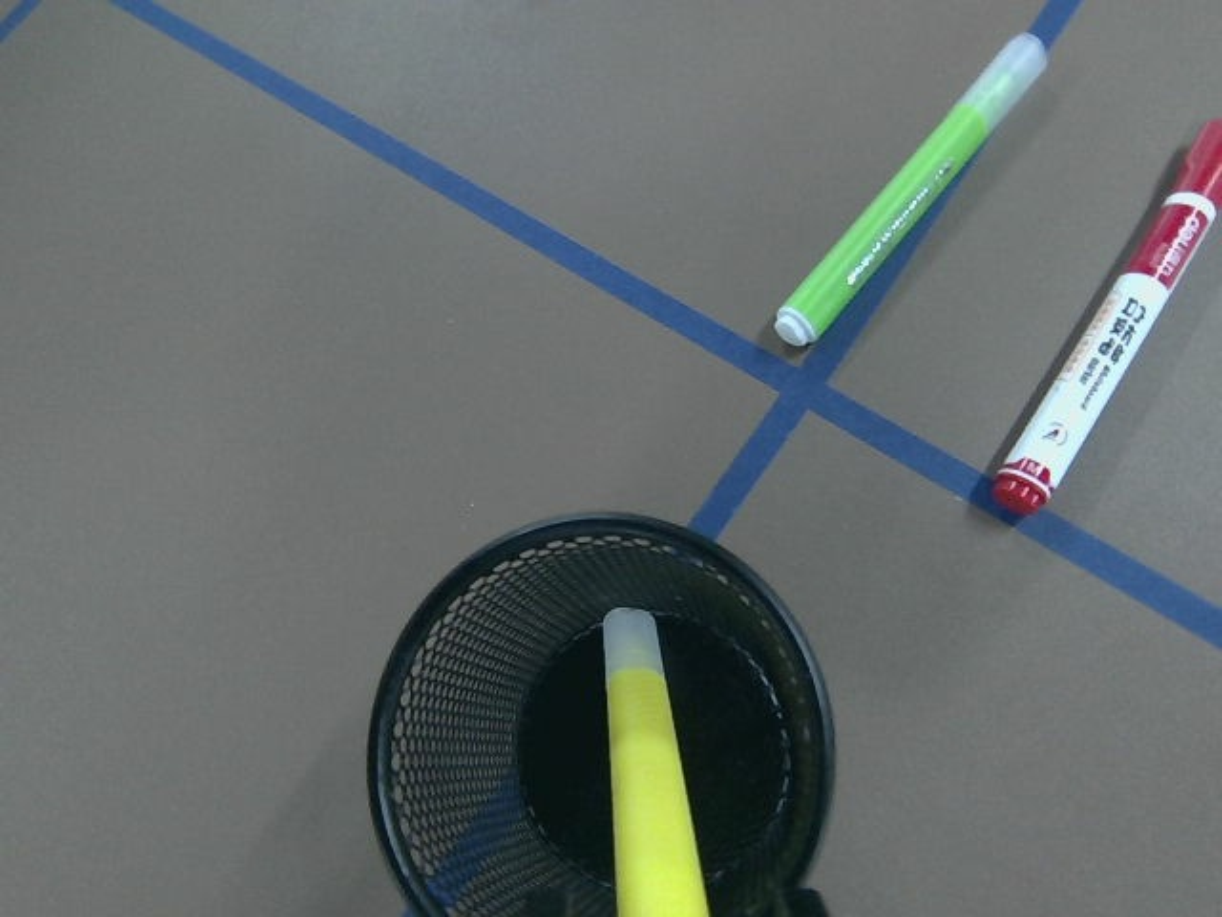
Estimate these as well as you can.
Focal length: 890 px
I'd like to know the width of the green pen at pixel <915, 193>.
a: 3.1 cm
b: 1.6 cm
b
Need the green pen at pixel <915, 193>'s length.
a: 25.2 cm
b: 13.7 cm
b
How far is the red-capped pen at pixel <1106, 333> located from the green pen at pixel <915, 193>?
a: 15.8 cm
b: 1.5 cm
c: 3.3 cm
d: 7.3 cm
d
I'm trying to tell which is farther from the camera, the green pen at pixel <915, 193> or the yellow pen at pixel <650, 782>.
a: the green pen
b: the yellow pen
a
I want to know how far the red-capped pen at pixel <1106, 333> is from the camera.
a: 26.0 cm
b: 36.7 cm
a
